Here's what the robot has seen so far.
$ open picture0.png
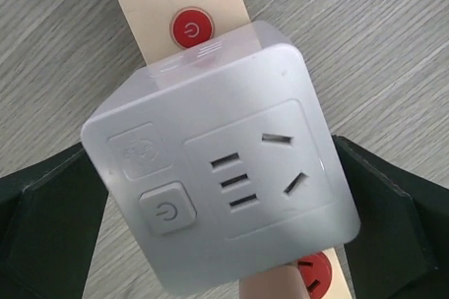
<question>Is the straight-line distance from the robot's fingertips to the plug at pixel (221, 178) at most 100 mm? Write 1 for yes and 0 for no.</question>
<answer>1</answer>
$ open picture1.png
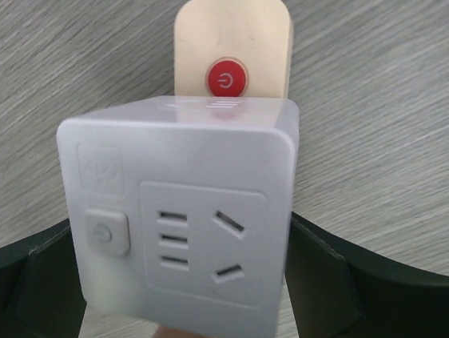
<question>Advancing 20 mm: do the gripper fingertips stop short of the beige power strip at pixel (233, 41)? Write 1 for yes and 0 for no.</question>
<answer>1</answer>
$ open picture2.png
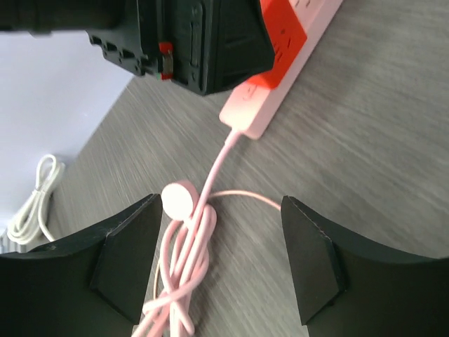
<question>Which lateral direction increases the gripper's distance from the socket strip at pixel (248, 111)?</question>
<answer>Left</answer>
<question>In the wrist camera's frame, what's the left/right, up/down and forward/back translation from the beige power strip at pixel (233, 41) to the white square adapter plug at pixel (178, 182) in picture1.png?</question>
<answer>Left: 19 mm, down: 56 mm and back: 53 mm</answer>
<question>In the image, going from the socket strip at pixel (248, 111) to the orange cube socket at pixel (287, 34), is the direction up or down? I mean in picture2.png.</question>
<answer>Up</answer>
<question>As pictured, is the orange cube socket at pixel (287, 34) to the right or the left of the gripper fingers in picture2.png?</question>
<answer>Right</answer>
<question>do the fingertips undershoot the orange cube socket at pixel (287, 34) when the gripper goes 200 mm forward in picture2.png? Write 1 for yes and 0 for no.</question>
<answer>0</answer>
